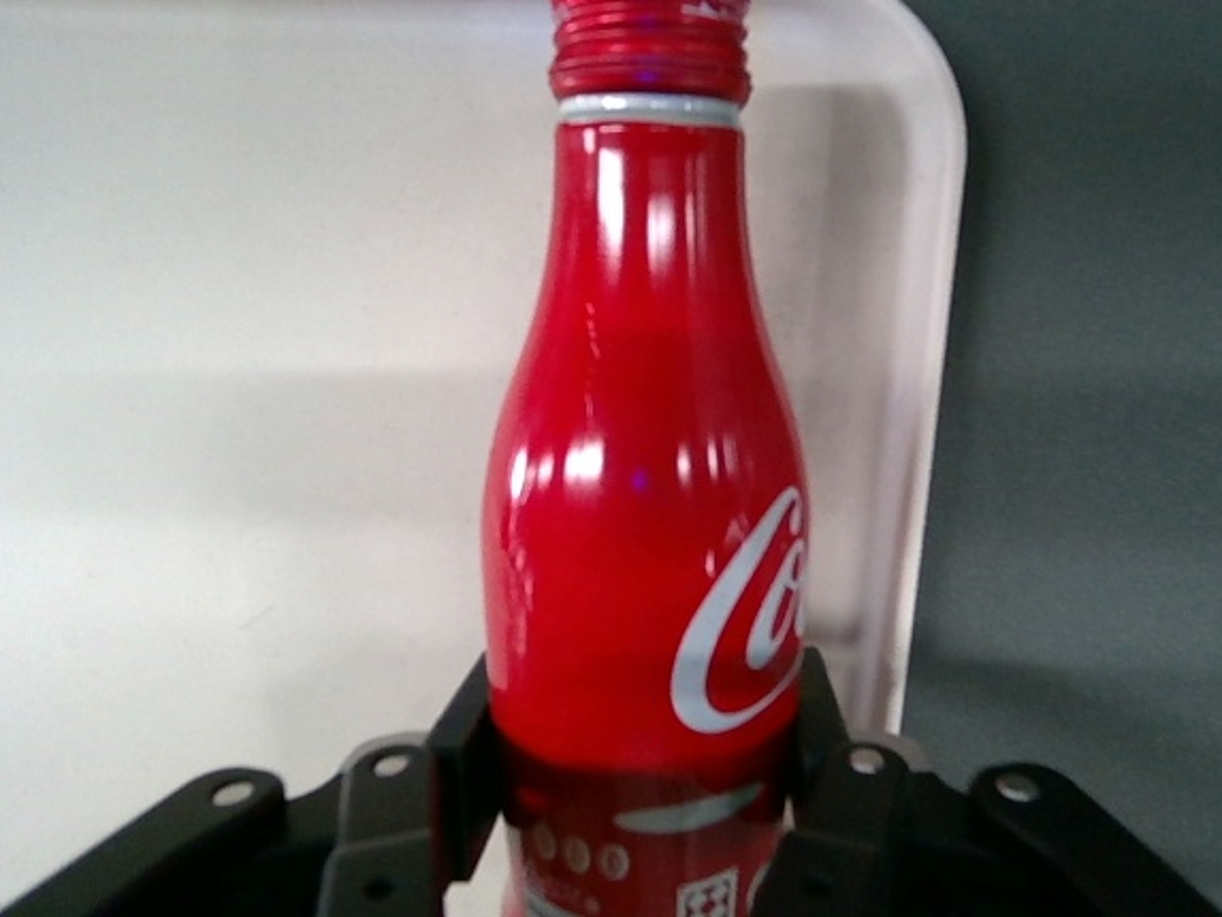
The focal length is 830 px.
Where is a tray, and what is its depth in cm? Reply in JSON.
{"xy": [278, 154], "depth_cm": 18.3}
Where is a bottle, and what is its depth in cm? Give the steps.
Position in the image: (647, 521)
Opposite edges: (495, 435), (794, 435)
Span in pixels = 794 - 495 = 299 px
Real span: about 4.1 cm
Distance = focal length * real span / span in pixels = 830 * 4.1 / 299 = 11.4 cm
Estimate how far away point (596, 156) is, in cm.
10.4
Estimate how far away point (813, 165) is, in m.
0.17
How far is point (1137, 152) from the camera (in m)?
0.16
